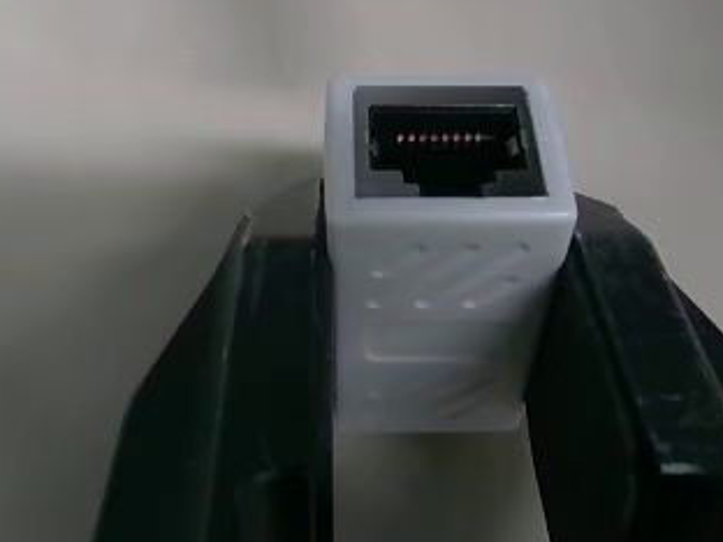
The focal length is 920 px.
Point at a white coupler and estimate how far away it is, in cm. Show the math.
Location: (441, 244)
Opposite edges: (330, 255), (564, 255)
Span in pixels = 564 - 330 = 234 px
Real span: about 2.0 cm
Depth = focal length * real span / span in pixels = 920 * 2.0 / 234 = 7.9 cm
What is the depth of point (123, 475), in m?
0.06
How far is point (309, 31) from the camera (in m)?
0.12
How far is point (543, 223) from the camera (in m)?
0.07
